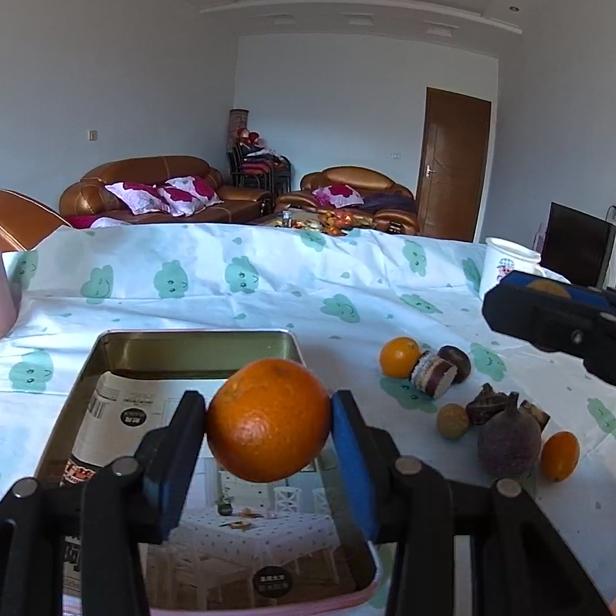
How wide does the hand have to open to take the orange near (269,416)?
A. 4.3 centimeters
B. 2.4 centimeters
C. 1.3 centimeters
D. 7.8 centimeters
A
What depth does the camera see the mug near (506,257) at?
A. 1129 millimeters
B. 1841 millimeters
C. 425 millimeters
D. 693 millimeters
C
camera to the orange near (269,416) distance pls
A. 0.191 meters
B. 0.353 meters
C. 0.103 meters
C
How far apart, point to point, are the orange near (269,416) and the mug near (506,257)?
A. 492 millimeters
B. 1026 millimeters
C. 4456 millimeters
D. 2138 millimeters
A
